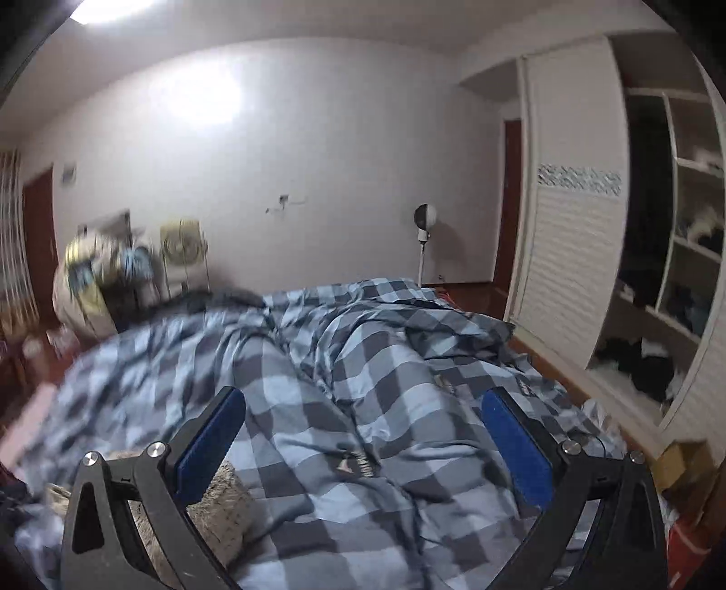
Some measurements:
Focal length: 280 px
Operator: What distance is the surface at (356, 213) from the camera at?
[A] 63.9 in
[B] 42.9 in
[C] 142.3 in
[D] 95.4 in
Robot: D
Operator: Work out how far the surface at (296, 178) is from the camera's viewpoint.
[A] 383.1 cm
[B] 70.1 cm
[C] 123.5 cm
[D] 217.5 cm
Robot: D
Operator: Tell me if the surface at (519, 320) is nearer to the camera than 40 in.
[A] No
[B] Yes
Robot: A
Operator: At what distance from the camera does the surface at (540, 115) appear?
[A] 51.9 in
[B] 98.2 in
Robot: A
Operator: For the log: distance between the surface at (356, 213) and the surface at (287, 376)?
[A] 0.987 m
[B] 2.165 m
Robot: B
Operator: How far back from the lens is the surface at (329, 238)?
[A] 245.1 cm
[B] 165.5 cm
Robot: A
